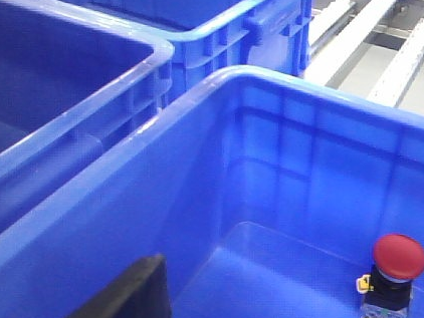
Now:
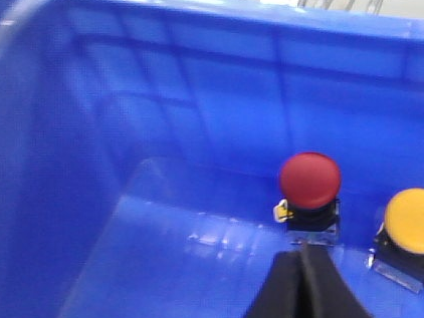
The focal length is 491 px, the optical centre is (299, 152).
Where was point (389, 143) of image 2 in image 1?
out of view
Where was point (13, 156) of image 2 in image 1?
[179, 181]
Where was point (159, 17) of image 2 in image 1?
[314, 104]
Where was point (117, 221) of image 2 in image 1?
[209, 266]
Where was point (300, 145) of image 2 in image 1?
[389, 230]
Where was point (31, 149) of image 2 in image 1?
[188, 180]
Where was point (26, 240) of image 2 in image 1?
[160, 252]
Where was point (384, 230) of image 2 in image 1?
out of view
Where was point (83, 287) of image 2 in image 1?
[175, 315]
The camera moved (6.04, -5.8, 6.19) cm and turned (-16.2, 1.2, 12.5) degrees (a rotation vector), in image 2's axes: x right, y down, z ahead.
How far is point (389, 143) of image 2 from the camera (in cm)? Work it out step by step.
In image 1: out of view, so can't triangulate
Depth: about 30.5 cm
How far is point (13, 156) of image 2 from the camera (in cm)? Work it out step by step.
In image 1: (179, 181)
Lens distortion: small
Without the rotation = (179, 181) rotated by (16.2, -1.2, -12.5) degrees = (160, 69)
Disparity in x = 160 - 13 = 147 px
Pixels from centre = 160 - 299 = -139 px
Depth = (focal length * move right - pixels from centre * move ahead) / disparity = (491 * 6.04 - (-139) * 6.19) / 147 = (2965.64 - (-860.41)) / 147 = 3826.05 / 147 = 26.0 cm
